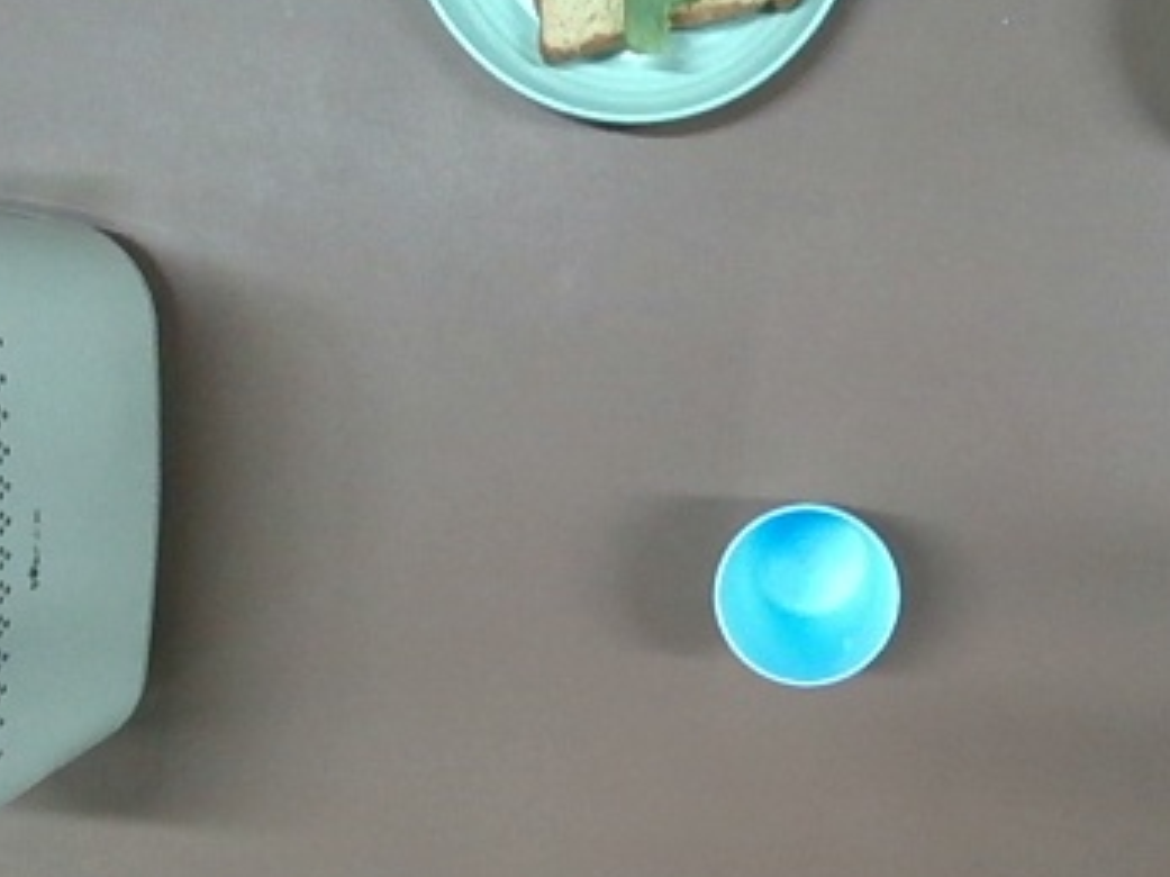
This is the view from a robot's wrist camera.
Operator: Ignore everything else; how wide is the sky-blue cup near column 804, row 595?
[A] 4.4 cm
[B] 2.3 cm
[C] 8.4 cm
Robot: C
